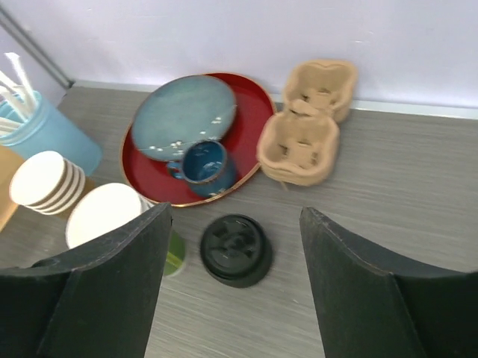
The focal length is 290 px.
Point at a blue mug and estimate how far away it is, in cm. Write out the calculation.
Location: (206, 167)
Edge pixels: (189, 149), (220, 193)
Size in pixels = sqrt((220 - 189)^2 + (193 - 149)^2) = 54 px
True size: about 8.9 cm
Distance from the camera = focal length * true size / size in pixels = 290 * 8.9 / 54 = 47.8 cm
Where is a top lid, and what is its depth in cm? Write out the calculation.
Location: (112, 204)
Edge pixels: (66, 226), (136, 193)
Size in pixels = sqrt((136 - 66)^2 + (226 - 193)^2) = 77 px
True size: about 8.9 cm
Distance from the camera = focal length * true size / size in pixels = 290 * 8.9 / 77 = 33.5 cm
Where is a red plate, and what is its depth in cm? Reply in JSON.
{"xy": [146, 174], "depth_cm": 54.1}
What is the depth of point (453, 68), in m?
0.421
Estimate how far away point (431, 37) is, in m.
0.398
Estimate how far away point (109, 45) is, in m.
0.646
